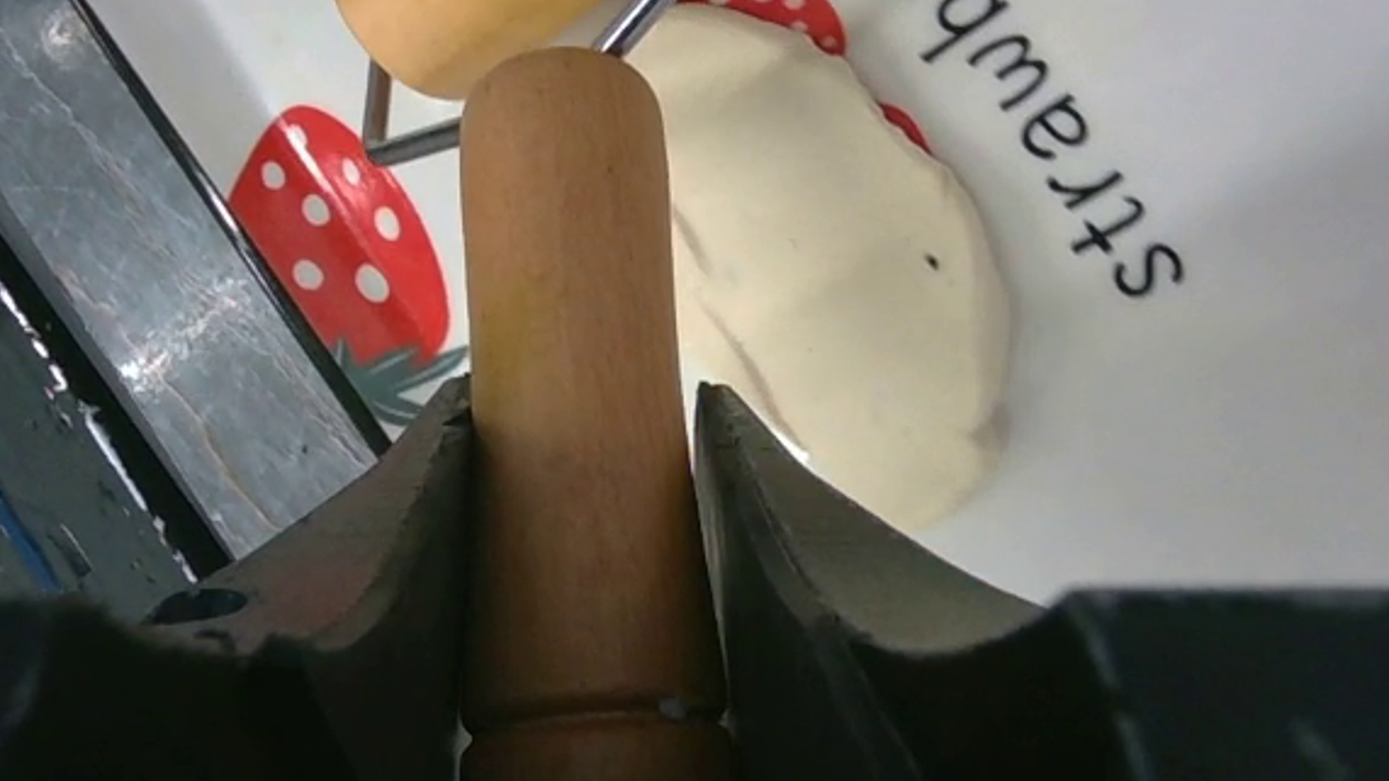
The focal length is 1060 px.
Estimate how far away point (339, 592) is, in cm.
7.7
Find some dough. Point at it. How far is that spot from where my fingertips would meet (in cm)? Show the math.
Where the fingertips would meet: pixel (604, 405), depth ≈ 14.9 cm
Dough: pixel (842, 317), depth ≈ 21.0 cm
Ahead = object depth - fingertip depth = 21.0 - 14.9 = 6.1 cm
Right of the fingertips ≈ 4.7 cm
Down from the fingertips ≈ -1.0 cm
Total distance = √(ahead² + right² + down²) = √(6.1² + 4.7² + (-1.0)²) = 7.8 cm
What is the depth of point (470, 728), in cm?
11.0
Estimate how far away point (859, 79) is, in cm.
19.6
